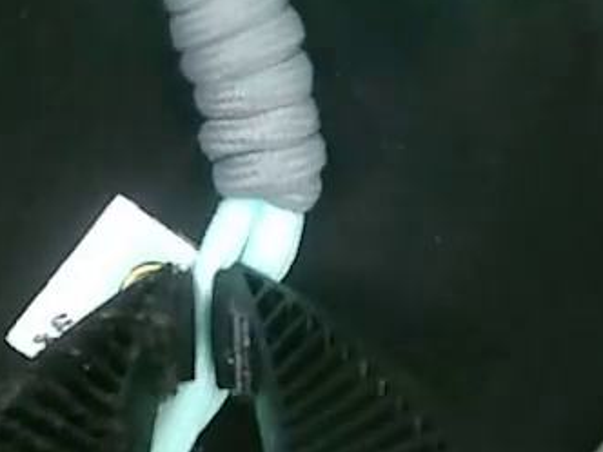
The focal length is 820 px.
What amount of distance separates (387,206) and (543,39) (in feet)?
0.114

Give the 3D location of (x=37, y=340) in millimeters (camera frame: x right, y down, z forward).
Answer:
(-42, 18, 130)

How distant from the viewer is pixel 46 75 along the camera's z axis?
11.7 cm

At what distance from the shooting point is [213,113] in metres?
0.116

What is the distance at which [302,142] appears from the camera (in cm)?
11.9

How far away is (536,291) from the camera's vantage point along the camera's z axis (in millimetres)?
140

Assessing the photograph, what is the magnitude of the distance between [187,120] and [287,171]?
0.018 meters

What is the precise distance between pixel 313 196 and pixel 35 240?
0.043 metres

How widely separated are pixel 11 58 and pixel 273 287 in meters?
0.050

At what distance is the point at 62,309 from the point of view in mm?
129

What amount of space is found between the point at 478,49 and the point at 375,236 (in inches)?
1.30

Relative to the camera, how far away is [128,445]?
0.327 ft

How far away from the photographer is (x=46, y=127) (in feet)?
0.391

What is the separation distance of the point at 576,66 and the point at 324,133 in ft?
0.133

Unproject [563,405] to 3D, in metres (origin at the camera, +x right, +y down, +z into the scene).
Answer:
(0.046, 0.031, 0.148)

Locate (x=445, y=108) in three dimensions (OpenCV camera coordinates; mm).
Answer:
(22, -18, 127)

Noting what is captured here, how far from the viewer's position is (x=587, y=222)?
137 millimetres

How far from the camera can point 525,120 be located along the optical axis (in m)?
0.130
